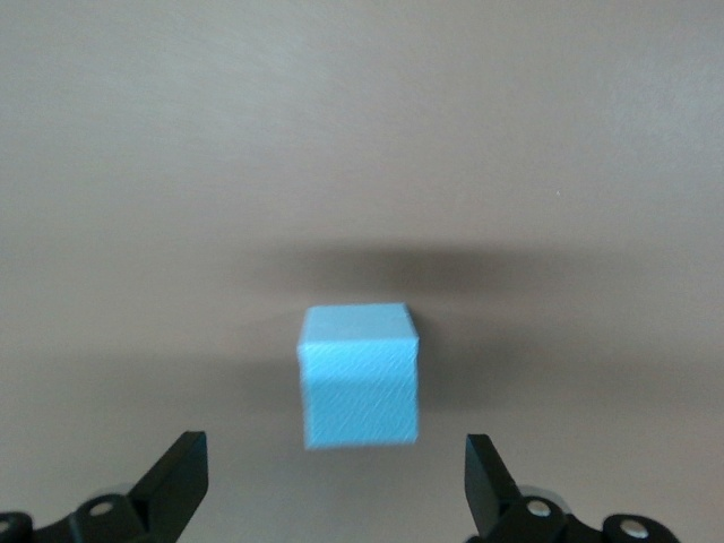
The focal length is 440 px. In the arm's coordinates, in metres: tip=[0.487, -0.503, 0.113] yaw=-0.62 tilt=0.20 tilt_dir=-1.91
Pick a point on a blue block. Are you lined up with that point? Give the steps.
Blue block: at (355, 350)
Where the gripper would land: (337, 371)
Error right in the picture ≈ 0.009 m
Error up in the picture ≈ 0.010 m
Picture right, in the arm's axes = (cos(yaw), sin(yaw)) = (cos(-0.62), sin(-0.62)) = (0.814, -0.581)
Picture up, in the arm's axes = (-sin(yaw), cos(yaw)) = (0.581, 0.814)
Move = error right · picture right + error up · picture up = 0.009 · (0.814, -0.581) + 0.010 · (0.581, 0.814) = (0.013, 0.003) m
Goal = tip + move = (0.487, -0.503) + (0.013, 0.003) = (0.500, -0.500) m
Distance to move = √(0.013² + 0.003²) = 0.013 m
Lined up (within 0.02 m)? 0.013 < 0.02, so yes
